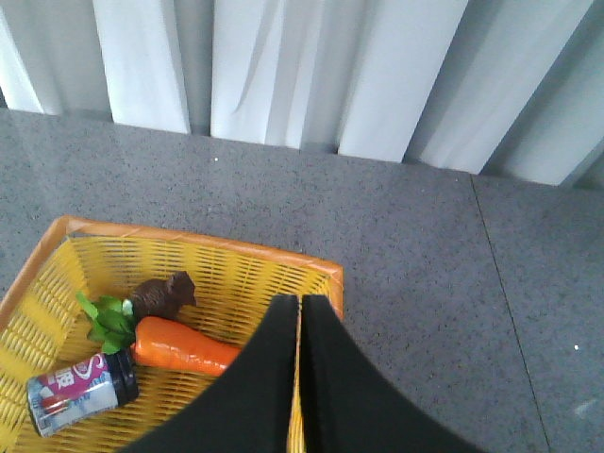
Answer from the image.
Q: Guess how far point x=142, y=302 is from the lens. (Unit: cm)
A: The distance from the camera to point x=142, y=302 is 42.9 cm.
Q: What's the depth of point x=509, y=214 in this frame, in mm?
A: The camera sees point x=509, y=214 at a depth of 655 mm.
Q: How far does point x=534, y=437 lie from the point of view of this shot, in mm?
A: The distance from the camera to point x=534, y=437 is 464 mm.
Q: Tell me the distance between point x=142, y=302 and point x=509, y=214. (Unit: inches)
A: A straight line from point x=142, y=302 to point x=509, y=214 would be 19.6 in long.
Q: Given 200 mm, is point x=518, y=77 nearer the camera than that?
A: no
